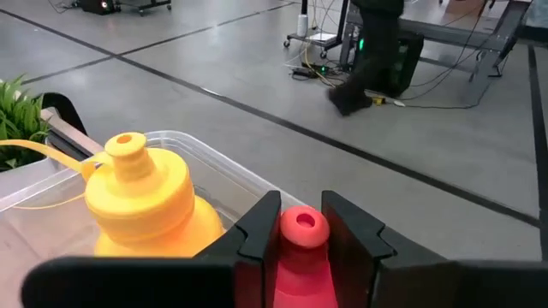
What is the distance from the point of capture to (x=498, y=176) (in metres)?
1.688

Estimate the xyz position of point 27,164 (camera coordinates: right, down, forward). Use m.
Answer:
(-0.267, 0.010, 0.299)

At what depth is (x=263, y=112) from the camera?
215.7 centimetres

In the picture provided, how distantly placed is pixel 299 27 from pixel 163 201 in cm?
336.8

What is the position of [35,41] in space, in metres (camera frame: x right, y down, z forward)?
(-2.717, -1.296, 3.139)

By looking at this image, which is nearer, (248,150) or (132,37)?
(248,150)

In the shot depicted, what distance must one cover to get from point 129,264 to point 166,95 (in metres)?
2.478

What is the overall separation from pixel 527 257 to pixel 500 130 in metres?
1.187

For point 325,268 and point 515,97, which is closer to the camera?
point 325,268

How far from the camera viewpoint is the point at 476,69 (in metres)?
2.319

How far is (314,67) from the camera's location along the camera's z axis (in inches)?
111.57

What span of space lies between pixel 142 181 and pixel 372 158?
178.5 cm

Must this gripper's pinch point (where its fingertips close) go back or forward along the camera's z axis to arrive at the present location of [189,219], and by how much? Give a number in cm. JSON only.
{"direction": "forward", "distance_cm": 3.7}

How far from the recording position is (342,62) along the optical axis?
2.774 meters

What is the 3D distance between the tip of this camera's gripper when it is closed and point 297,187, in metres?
1.467

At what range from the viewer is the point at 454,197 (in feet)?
5.065

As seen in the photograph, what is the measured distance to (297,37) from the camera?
312.5 centimetres

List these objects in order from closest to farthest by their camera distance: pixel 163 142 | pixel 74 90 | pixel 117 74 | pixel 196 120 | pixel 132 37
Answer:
pixel 163 142, pixel 196 120, pixel 74 90, pixel 117 74, pixel 132 37

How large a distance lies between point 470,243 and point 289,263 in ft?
5.217

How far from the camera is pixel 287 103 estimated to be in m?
2.267

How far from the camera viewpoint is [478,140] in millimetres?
1977

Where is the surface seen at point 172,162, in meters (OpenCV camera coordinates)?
(-0.051, 0.004, 0.140)

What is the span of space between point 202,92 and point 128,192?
7.762ft

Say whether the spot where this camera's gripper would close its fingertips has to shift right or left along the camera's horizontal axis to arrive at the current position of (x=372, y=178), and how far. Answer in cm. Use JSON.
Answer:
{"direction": "right", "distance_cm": 56.8}

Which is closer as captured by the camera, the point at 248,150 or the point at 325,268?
the point at 325,268

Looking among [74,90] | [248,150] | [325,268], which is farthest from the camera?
[74,90]

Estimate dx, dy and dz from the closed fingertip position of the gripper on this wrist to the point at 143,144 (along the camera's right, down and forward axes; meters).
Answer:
(-0.070, -0.024, 0.016)
